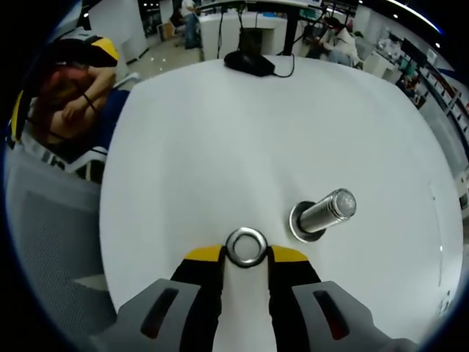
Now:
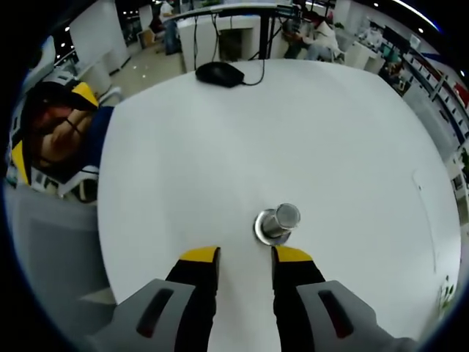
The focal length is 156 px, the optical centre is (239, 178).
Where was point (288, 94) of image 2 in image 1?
[318, 90]
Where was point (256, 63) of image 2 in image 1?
[285, 58]
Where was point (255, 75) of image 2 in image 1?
[285, 68]
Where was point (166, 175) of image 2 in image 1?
[187, 158]
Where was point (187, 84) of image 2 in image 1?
[215, 70]
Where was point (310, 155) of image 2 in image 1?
[343, 152]
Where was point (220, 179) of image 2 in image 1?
[252, 167]
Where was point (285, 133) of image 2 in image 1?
[319, 127]
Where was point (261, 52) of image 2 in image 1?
[285, 51]
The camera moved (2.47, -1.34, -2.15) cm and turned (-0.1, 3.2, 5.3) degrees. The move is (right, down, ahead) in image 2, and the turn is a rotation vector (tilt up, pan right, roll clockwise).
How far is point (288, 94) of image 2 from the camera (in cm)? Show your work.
In image 1: (318, 90)
Lens distortion: too large to triangulate
Depth by eye: about 25.5 cm
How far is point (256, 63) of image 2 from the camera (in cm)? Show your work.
In image 1: (285, 58)
Lens distortion: too large to triangulate
Depth by eye: about 31.9 cm
